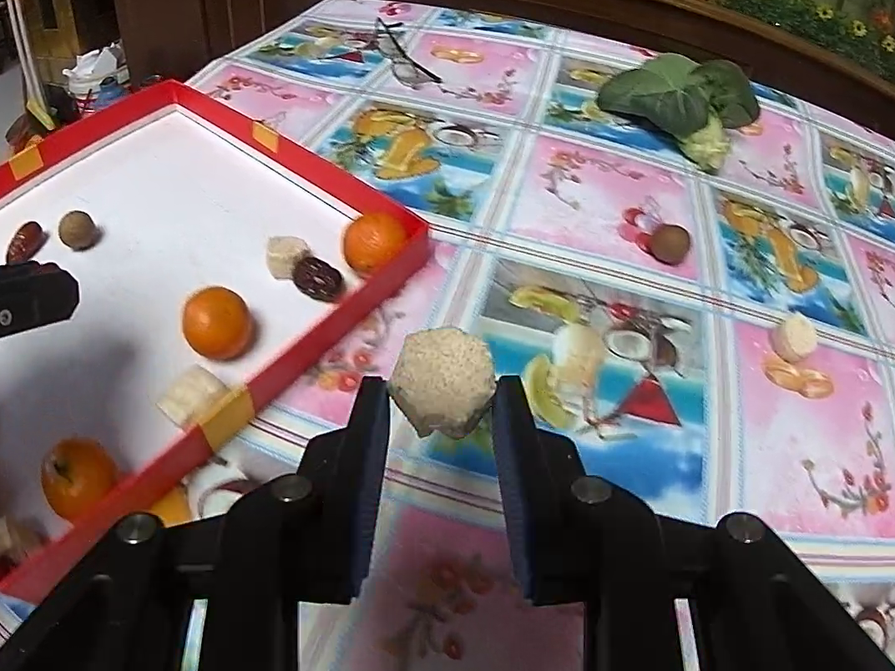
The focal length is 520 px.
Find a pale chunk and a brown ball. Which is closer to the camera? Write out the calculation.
Pale chunk: at (443, 382), depth: about 12.3 cm
Brown ball: at (670, 242), depth: about 26.8 cm
Compare the depths: 12.3 < 26.8
Closer to the camera: pale chunk
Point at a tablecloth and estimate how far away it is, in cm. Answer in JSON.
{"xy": [610, 215], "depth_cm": 30.8}
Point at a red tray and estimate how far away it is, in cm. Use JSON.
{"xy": [351, 311], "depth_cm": 22.0}
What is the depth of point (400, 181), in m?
0.318
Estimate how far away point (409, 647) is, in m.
0.136
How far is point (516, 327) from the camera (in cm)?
24.0
